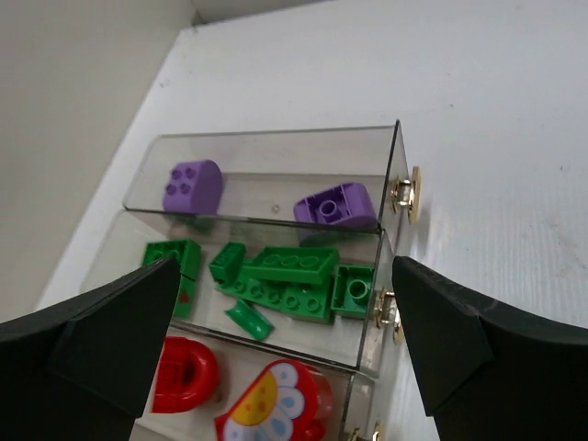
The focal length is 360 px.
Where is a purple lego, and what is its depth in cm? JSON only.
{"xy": [195, 184], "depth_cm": 31.8}
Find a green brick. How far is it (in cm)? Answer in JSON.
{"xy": [352, 291], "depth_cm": 24.6}
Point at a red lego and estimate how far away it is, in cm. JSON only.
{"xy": [186, 381], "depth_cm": 24.4}
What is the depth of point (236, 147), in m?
0.336
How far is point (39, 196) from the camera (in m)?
0.374
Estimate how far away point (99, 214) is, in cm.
40.9
